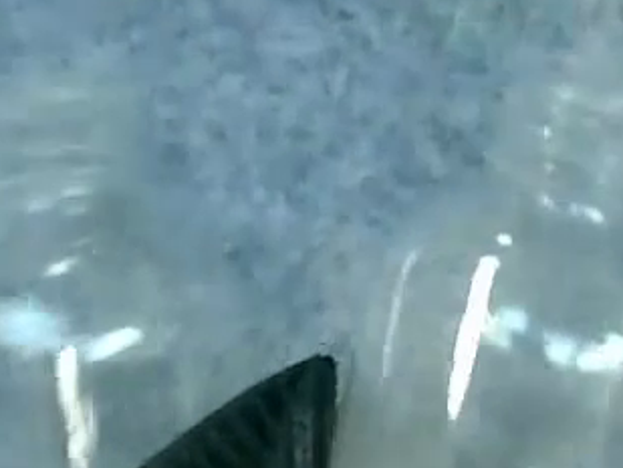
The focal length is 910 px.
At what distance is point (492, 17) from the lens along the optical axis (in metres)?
0.116

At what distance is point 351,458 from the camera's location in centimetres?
14.2

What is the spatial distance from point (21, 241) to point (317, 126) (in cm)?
4.6

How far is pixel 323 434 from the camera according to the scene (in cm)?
11.8

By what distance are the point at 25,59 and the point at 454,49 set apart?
0.057 m

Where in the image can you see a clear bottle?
(525, 319)

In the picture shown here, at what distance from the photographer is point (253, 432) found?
11.1 cm

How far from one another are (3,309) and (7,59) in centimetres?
3.7

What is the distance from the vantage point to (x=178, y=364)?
139 mm

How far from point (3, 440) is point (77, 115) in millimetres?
54

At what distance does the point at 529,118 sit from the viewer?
119 millimetres

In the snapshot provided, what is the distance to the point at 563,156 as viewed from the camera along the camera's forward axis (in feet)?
0.395

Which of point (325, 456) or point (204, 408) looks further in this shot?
point (204, 408)

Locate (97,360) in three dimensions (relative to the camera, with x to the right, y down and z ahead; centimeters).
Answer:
(-3.2, 1.9, 14.1)

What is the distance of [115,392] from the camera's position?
14.2cm

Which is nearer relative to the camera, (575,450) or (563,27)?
(563,27)

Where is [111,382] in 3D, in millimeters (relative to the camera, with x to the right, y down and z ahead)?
(-30, 22, 142)
